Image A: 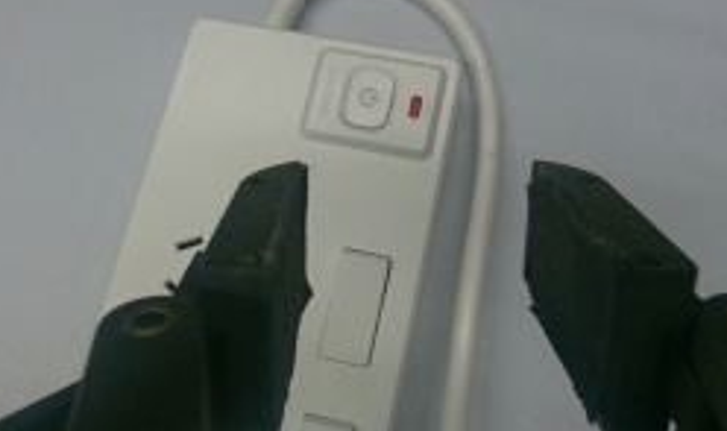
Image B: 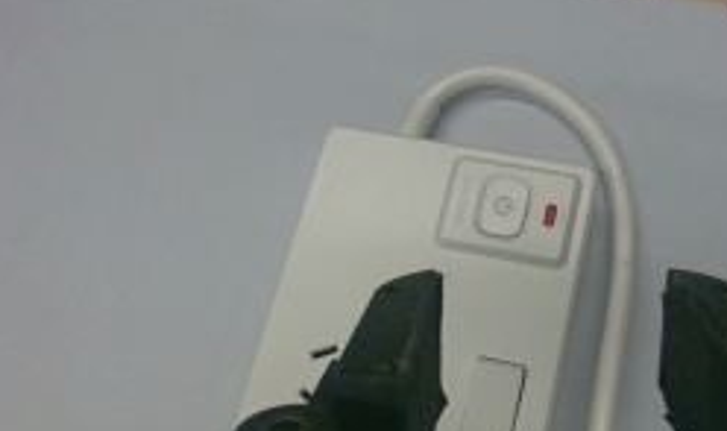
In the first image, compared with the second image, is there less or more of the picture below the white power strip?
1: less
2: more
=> 2
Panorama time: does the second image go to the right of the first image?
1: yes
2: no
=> 2
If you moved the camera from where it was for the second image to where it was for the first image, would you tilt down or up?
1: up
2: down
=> 2
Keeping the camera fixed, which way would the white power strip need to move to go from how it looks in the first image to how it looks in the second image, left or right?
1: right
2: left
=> 1
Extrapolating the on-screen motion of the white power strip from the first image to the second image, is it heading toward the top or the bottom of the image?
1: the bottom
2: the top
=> 1
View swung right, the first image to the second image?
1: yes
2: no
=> 2
